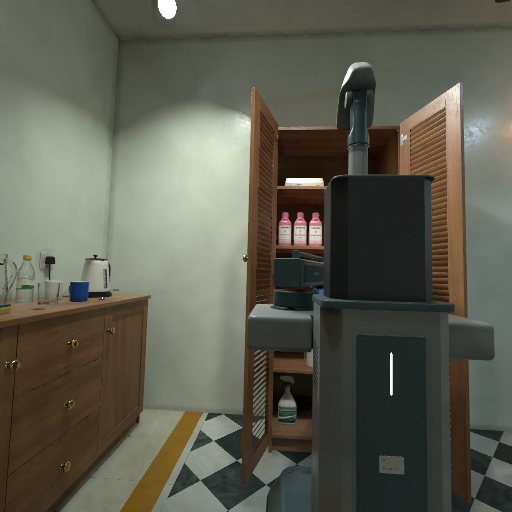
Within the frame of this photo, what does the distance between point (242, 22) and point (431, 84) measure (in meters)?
1.38

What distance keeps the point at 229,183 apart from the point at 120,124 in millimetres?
946

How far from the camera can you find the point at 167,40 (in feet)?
6.89

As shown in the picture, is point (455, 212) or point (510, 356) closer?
point (455, 212)

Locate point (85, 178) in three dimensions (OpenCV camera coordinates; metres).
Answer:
(-1.094, -0.497, 1.796)

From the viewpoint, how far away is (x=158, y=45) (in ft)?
6.90

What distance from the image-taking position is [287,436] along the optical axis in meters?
1.50

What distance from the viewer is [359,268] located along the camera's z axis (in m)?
0.59

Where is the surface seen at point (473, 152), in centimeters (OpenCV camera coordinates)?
(147.1, -70.0, 189.2)

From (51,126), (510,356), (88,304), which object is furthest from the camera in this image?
(510,356)

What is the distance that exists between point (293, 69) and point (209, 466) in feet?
8.26

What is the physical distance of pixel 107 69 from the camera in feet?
6.57

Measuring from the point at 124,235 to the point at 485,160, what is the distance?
100.48 inches

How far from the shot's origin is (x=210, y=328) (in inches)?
76.58

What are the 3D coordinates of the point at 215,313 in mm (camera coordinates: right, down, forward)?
(-282, 401, 1949)

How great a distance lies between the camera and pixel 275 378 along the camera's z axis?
1874mm

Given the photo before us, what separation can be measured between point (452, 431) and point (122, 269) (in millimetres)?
2074

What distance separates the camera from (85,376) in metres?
1.22

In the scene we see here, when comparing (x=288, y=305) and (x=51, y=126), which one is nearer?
(x=288, y=305)

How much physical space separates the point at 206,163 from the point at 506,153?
2.04 metres

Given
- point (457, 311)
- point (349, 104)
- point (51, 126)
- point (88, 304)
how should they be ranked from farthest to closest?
point (51, 126)
point (88, 304)
point (457, 311)
point (349, 104)

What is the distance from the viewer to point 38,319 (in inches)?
37.81

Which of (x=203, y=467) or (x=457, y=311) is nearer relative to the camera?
(x=457, y=311)
